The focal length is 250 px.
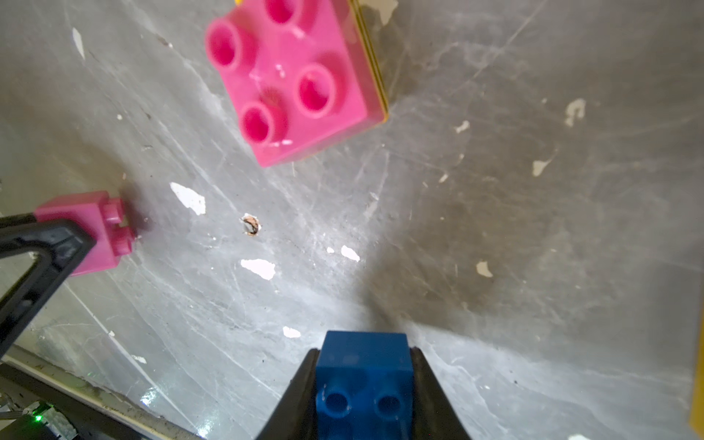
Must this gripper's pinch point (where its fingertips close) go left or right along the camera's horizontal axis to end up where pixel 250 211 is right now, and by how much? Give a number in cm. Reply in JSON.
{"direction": "left", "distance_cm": 5.4}

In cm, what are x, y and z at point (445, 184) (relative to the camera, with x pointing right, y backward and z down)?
(3.2, -9.2, -1.3)

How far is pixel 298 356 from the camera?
0.459 feet

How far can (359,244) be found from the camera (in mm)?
109

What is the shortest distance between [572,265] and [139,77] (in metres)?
0.196

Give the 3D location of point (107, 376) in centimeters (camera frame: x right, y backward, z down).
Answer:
(-21.7, -21.2, 12.4)

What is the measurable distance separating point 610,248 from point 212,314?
192 mm

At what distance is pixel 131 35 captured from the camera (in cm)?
11.0

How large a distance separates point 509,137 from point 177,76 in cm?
13.7

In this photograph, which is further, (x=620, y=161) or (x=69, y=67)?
(x=69, y=67)

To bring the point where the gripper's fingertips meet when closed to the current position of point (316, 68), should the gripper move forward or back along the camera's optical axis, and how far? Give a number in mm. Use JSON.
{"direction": "back", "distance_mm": 44}

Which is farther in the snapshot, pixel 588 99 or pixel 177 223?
pixel 177 223

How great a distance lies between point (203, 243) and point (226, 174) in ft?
0.141

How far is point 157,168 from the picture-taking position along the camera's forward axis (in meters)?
0.128

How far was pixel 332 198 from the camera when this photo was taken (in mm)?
106

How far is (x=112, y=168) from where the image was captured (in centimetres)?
13.7

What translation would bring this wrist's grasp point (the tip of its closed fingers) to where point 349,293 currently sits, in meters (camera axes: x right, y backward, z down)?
(-0.006, -0.023, -0.019)

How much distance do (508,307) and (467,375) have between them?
0.038 meters

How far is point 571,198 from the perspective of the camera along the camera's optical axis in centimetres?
8.3

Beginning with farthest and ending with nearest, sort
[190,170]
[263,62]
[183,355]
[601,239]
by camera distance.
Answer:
[183,355] → [190,170] → [601,239] → [263,62]

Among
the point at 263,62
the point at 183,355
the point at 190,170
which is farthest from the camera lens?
the point at 183,355

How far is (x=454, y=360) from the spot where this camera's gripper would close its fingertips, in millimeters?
47

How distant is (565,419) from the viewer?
4.20 inches

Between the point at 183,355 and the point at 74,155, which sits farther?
the point at 183,355

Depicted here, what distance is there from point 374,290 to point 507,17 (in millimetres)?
102

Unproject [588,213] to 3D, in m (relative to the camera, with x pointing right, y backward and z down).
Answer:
(0.076, -0.083, -0.002)

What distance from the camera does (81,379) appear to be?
22.7cm
